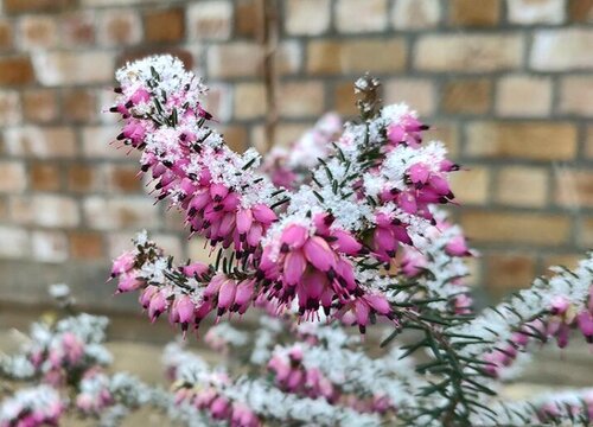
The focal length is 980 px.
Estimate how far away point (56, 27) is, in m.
2.142
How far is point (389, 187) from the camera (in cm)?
105.6
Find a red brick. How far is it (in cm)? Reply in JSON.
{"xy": [516, 228], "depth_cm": 196.1}
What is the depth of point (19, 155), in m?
2.246
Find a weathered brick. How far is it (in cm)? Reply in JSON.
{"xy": [522, 140], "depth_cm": 191.7}
